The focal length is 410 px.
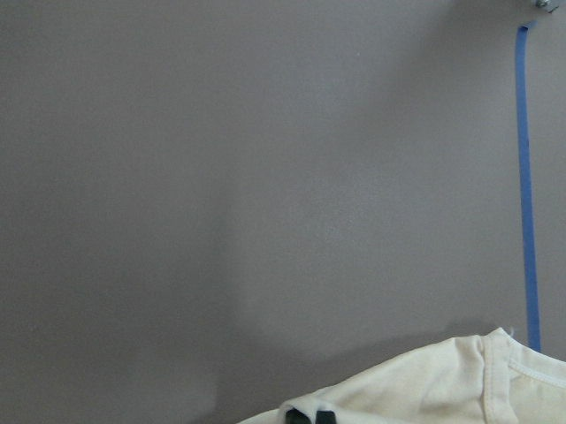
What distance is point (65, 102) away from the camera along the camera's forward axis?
19.1 centimetres

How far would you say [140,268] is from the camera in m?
0.183

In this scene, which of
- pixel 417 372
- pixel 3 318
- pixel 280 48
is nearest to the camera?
pixel 3 318

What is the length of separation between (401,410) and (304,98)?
174mm

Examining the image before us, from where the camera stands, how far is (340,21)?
0.263 metres

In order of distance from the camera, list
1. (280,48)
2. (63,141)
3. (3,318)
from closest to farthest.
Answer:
(3,318), (63,141), (280,48)

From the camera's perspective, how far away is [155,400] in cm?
17.1

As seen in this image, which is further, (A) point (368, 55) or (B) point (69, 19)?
(A) point (368, 55)

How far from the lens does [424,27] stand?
0.946ft

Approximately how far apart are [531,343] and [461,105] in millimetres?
158

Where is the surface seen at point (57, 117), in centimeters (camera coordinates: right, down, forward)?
(-10.3, -4.4, 18.8)

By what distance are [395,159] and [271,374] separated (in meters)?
0.143

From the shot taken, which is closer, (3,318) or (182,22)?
(3,318)

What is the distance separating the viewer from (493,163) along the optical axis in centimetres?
27.7

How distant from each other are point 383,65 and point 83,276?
0.700 ft

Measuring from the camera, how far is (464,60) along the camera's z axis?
0.294 metres

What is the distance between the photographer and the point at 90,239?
0.179 metres

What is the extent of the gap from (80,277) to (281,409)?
0.103m

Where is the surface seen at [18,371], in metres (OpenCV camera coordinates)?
(-0.102, 0.061, 0.158)

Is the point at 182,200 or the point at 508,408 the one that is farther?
the point at 508,408

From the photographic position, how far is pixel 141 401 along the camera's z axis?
0.556ft

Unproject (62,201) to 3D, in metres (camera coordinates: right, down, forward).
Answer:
(-0.096, -0.006, 0.179)

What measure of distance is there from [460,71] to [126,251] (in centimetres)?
25.0
